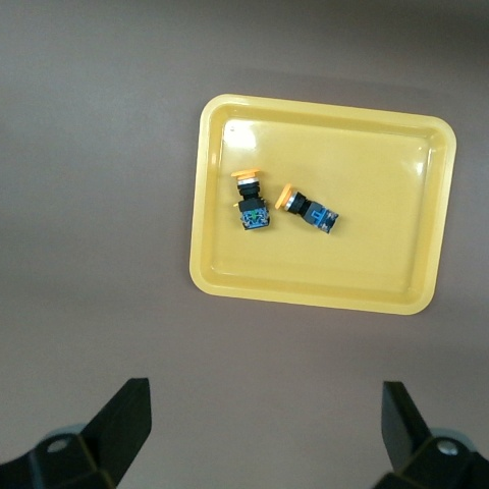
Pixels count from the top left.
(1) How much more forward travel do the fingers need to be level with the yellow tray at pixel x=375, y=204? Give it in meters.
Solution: around 0.397 meters
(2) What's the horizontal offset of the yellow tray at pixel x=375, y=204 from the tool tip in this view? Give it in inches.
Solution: 4.9 inches to the right
